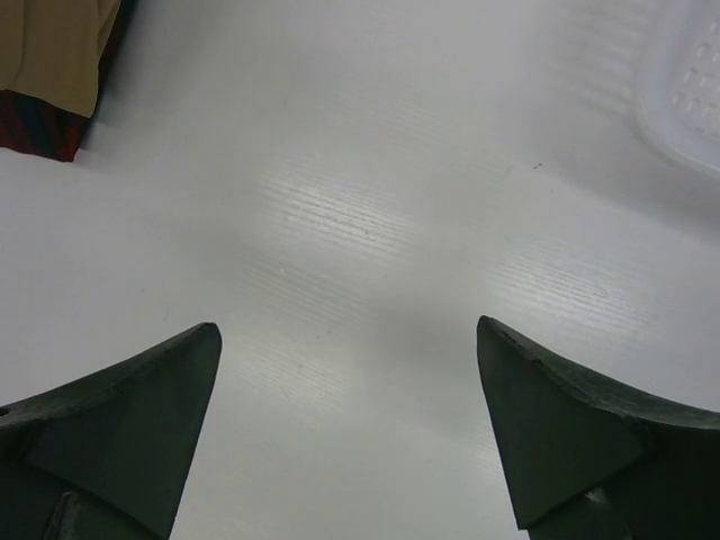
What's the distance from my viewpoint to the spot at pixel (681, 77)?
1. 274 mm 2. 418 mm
1
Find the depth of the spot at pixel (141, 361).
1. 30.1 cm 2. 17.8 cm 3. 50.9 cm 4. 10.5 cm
4
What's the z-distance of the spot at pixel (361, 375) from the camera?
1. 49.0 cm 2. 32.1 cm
2
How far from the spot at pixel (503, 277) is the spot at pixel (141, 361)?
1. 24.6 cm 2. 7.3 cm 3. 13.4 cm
1
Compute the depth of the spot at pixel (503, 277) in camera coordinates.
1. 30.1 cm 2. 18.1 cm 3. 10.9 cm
1
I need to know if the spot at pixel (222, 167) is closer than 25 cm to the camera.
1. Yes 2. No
2
